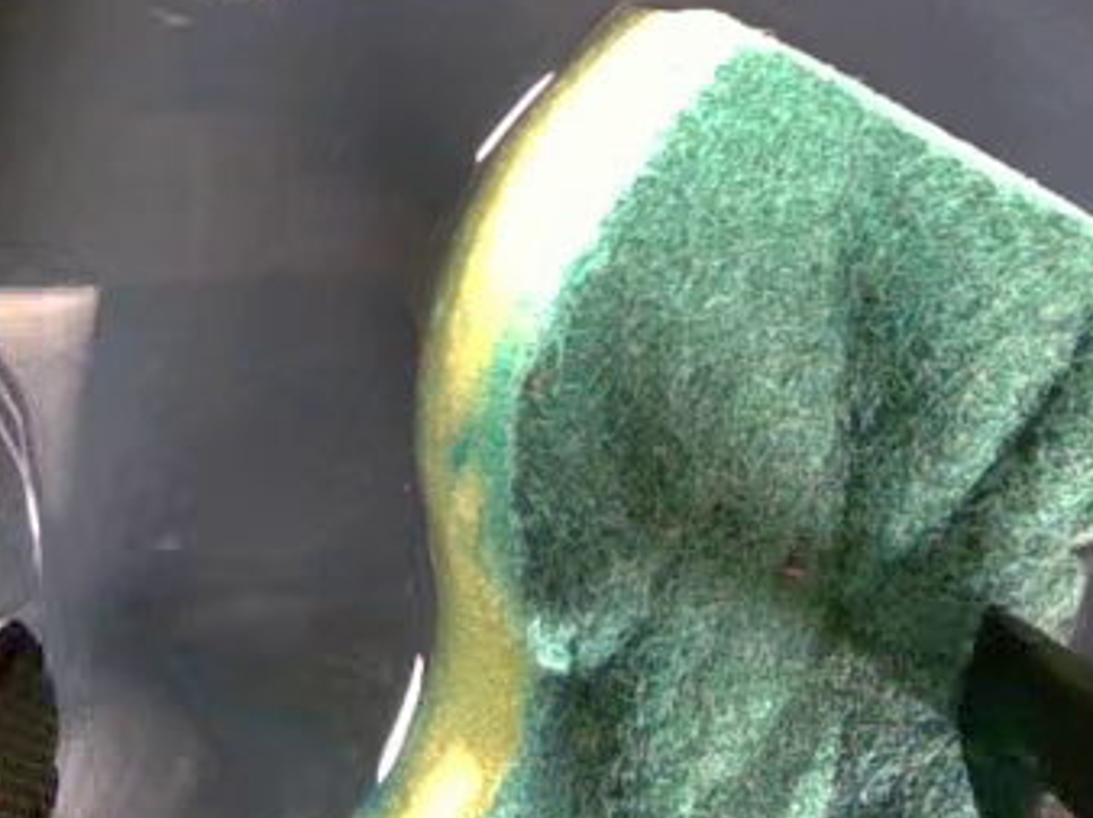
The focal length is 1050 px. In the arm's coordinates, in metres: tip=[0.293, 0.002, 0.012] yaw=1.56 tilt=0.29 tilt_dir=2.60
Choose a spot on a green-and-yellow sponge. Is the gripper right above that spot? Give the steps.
Green-and-yellow sponge: at (832, 434)
Where the gripper would land: (497, 677)
Offset right in the image ≈ 0.026 m
Offset up in the image ≈ 0.026 m
Image right, in the arm's axes = (cos(yaw), sin(yaw)) = (cos(1.56), sin(1.56)) = (0.011, 1.000)
Image up, in the arm's axes = (-sin(yaw), cos(yaw)) = (-1.000, 0.011)
Move = offset right · image right + offset up · image up = 0.026 · (0.011, 1.000) + 0.026 · (-1.000, 0.011) = (-0.026, 0.026) m
Target = tip + move = (0.293, 0.002) + (-0.026, 0.026) = (0.267, 0.028) m
Length of the move = √((-0.026)² + 0.026²) = 0.037 m
Lined up (within 0.02 m)? 0.037 ≥ 0.02, so no
